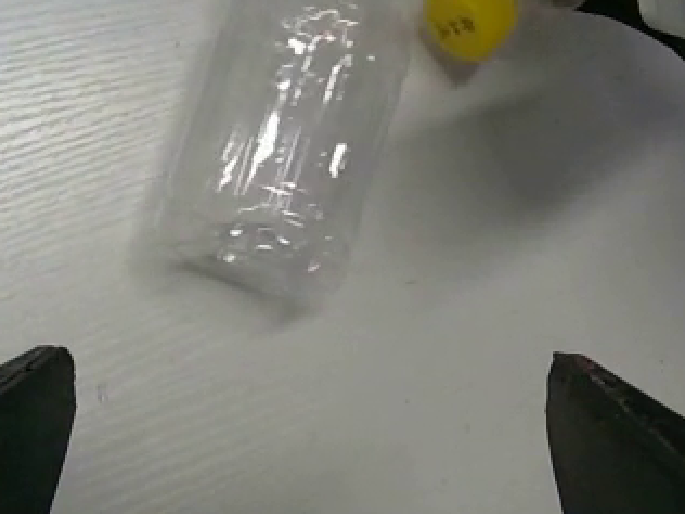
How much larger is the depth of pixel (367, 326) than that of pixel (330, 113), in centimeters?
4.3 cm

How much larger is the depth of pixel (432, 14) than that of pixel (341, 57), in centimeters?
4.4 cm

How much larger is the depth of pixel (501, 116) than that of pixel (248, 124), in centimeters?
8.7 cm

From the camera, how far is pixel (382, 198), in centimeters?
33.2 cm

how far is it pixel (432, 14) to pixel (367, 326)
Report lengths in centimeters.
12.2 cm

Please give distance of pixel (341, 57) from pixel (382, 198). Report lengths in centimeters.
6.6 cm

